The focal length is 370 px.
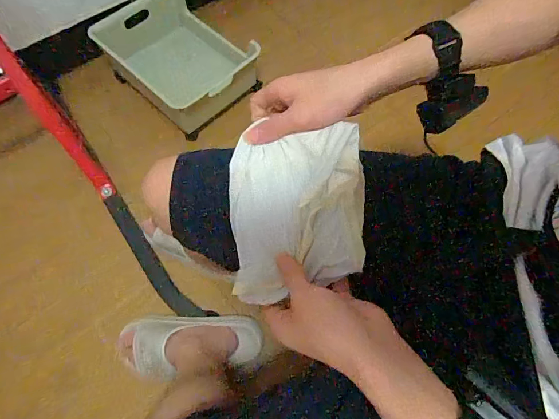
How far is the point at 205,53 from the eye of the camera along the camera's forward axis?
1.138 metres

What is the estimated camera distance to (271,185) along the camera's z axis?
358 millimetres

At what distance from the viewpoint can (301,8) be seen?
125.9 cm

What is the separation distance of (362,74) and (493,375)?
10.73 inches

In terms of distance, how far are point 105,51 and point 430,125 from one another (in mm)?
938

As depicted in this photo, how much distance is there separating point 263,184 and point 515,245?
0.232 metres

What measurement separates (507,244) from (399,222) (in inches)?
3.75

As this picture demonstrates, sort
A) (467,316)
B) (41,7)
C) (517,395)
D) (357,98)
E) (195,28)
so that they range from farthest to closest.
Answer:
1. (195,28)
2. (41,7)
3. (357,98)
4. (467,316)
5. (517,395)

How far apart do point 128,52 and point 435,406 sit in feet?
3.591

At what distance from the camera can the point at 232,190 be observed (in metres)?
0.364

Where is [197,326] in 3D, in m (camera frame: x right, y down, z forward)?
(-0.156, 0.223, 0.719)

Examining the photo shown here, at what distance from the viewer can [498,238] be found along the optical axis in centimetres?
32.7

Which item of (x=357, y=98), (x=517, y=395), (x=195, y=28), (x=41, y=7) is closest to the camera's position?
(x=517, y=395)

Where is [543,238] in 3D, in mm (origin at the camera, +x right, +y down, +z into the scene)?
(224, 25, 311)

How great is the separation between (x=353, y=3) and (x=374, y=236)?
1191 mm

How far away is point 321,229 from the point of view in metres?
0.344

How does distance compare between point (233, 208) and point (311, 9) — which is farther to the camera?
point (311, 9)

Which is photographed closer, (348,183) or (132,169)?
(348,183)

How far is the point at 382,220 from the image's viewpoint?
1.244ft

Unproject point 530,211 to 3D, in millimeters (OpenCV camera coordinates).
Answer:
(227, 2, 332)

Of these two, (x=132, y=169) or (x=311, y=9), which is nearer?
(x=132, y=169)

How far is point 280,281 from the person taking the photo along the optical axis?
34.6 cm

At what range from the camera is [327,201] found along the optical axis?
348mm
